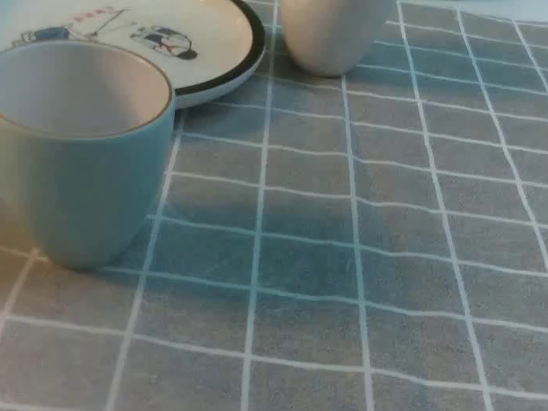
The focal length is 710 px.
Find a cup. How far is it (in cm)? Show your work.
Pixel: (74, 98)
Edge pixels: (73, 41), (73, 268)
Apparent span = 268 - 41 = 227 px
True span ≈ 9.2 cm
Depth = focal length × true span / apparent span = 710 × 9.2 / 227 = 28.8 cm
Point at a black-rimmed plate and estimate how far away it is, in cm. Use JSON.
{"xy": [190, 27], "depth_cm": 47.5}
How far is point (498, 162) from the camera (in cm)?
42.1
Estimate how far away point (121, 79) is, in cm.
29.3
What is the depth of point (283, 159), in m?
0.391
